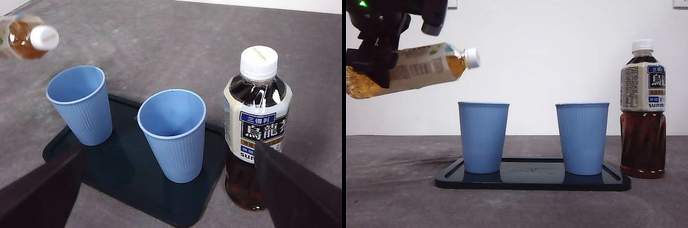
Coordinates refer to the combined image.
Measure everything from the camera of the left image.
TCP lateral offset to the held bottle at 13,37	left by 14.8 centimetres
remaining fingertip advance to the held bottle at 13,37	16.8 centimetres
